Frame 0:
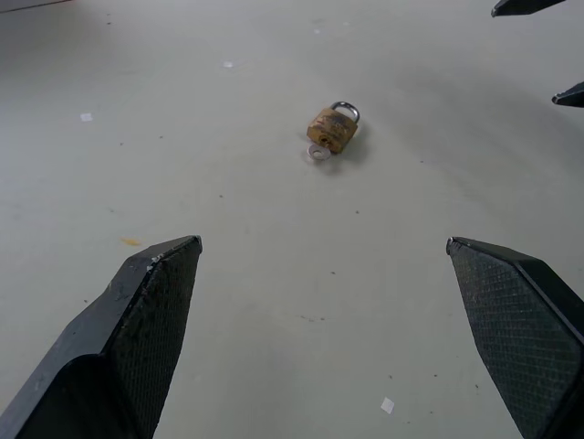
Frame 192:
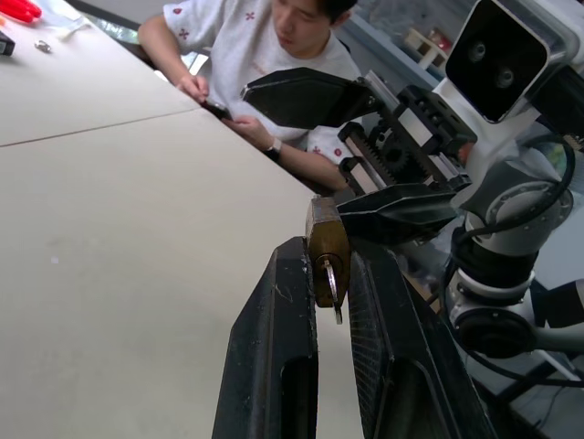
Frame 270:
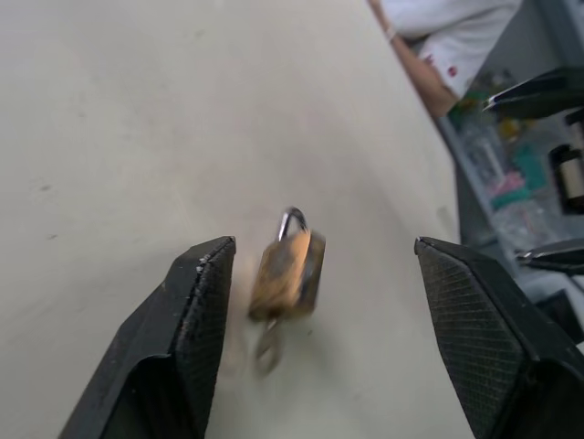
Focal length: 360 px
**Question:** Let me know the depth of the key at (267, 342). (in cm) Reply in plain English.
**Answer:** I'd say 10.8 cm.

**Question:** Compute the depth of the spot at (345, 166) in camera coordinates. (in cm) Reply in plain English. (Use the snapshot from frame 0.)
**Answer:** It's roughly 20.8 cm from the lens.

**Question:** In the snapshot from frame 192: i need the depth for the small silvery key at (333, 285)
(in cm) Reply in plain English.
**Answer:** It's about 8.8 cm away.

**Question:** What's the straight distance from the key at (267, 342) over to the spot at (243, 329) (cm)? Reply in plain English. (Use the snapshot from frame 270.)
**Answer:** roughly 1.0 cm

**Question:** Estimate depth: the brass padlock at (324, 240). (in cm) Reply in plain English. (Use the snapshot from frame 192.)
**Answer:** 9.3 cm or so.

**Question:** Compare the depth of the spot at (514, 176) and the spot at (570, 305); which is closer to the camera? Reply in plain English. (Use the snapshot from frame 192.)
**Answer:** Should be the spot at (514, 176).

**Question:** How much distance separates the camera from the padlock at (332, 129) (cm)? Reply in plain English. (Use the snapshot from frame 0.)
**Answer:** 21.0 cm.

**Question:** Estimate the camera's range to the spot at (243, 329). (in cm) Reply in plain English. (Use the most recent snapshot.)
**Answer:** Roughly 10.3 cm.

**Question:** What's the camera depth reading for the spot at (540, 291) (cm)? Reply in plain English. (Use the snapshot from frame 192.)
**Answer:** Close to 31.4 cm.

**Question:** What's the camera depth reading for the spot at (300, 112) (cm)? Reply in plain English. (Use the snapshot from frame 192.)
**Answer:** 17.2 cm.

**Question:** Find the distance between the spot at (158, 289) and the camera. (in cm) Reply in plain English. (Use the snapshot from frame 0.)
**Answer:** Its depth is about 7.3 cm.

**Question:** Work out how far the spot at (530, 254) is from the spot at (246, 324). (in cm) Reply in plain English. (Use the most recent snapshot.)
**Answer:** My estimate is 15.1 cm.

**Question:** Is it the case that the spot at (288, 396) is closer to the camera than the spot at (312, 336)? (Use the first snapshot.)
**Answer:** Yes.

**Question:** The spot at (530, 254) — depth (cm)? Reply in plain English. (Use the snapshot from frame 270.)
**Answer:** Looks like 17.6 cm.

